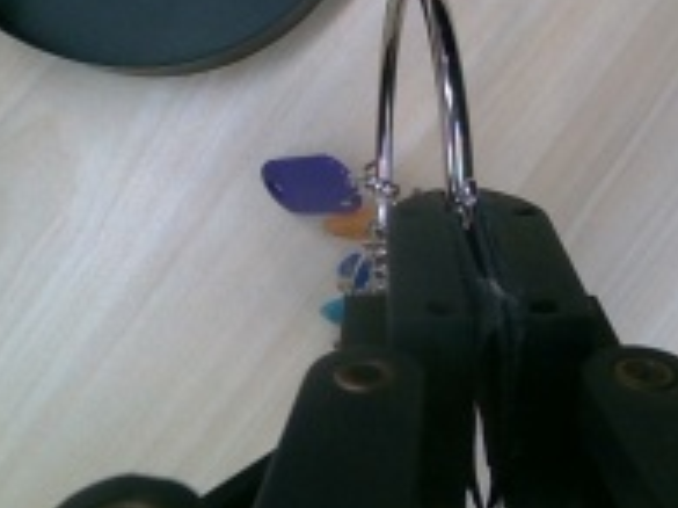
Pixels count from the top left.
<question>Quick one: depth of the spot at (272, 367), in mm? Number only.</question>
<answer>274</answer>
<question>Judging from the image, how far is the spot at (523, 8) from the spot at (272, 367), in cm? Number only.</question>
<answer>15.5</answer>
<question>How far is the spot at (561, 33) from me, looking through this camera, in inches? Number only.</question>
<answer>10.2</answer>
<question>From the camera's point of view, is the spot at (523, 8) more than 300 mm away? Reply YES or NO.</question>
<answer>NO</answer>
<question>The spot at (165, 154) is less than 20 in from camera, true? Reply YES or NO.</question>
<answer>YES</answer>
